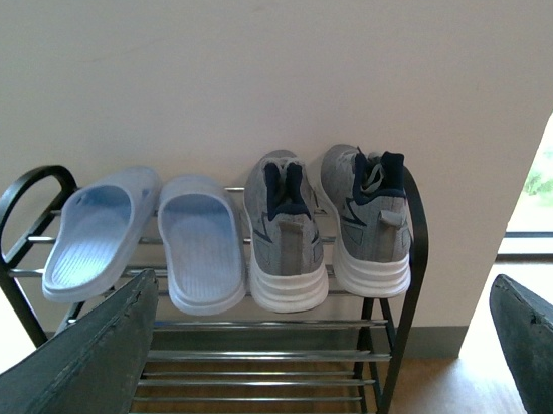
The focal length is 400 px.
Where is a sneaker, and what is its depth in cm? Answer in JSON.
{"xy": [288, 275], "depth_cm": 40.9}
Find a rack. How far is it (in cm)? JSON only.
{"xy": [328, 371], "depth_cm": 91.4}
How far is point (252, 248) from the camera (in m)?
0.440
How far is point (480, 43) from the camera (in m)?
0.534
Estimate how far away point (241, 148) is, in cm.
61.0
